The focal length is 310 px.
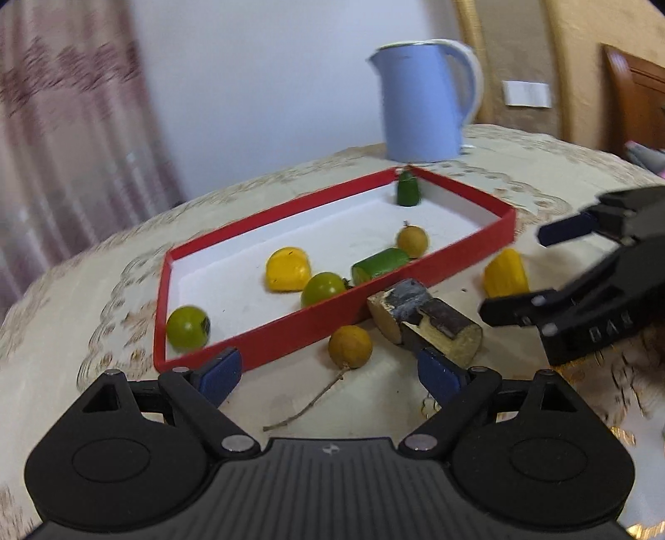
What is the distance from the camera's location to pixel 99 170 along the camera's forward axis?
840 millimetres

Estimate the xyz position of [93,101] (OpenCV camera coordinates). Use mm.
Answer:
(-901, -646, 790)

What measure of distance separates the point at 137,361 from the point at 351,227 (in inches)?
9.99

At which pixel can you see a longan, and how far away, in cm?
[349,346], 17.4 cm

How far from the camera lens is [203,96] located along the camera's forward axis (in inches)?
41.44

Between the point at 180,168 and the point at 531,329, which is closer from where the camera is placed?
the point at 531,329

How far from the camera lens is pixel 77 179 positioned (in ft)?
2.401

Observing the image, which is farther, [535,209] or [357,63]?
[357,63]

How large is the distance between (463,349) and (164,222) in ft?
1.876

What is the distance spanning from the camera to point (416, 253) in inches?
10.11

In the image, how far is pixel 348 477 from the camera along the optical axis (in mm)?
50

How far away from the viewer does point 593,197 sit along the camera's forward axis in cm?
30.8

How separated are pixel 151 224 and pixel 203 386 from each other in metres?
0.577

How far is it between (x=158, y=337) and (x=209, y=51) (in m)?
1.243

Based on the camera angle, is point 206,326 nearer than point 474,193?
Yes

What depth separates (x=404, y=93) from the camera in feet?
1.568

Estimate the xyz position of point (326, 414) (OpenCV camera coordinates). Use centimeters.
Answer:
(-0.3, 7.8, 15.7)

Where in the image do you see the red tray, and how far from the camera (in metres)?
[333, 310], 0.194 metres

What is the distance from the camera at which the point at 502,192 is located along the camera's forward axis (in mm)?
358
